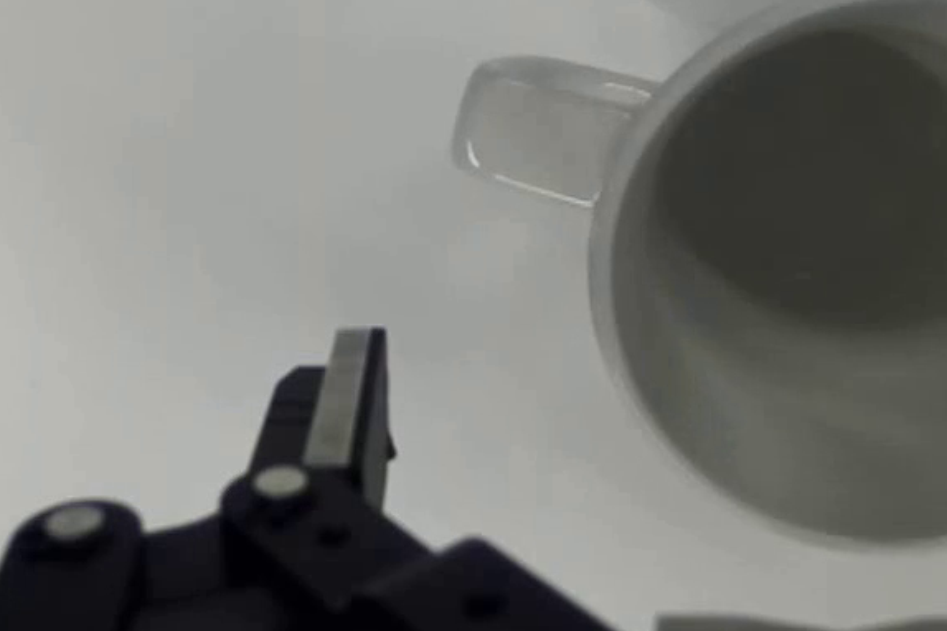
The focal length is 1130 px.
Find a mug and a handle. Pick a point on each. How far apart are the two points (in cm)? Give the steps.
Mug: at (904, 184), depth ≈ 24.9 cm
Handle: at (545, 118), depth ≈ 27.4 cm
Offset in the image plane ≈ 8.0 cm
Depth offset = 27.4 − 24.9 = 2.5 cm
Straight-line distance = √(offset in the image plane² + depth offset²) = √(8.0² + 2.5²) = 8.4 cm
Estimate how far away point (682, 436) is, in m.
0.18
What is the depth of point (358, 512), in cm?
11.0
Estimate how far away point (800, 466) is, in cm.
19.2
